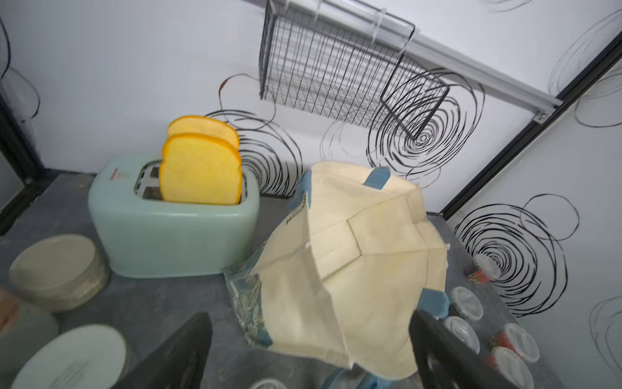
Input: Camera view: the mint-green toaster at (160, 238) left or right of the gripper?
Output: left
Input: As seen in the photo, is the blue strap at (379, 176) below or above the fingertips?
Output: above
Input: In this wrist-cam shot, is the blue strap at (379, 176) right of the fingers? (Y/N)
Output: Y
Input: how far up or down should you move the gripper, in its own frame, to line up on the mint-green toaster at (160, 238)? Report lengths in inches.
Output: down 4.0in
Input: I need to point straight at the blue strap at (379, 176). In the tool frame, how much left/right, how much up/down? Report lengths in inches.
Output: right 4.7in / down 1.9in
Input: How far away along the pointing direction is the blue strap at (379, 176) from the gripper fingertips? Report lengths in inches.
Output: 11.0in
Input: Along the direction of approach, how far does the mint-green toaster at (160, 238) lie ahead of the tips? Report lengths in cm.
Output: 19.1cm
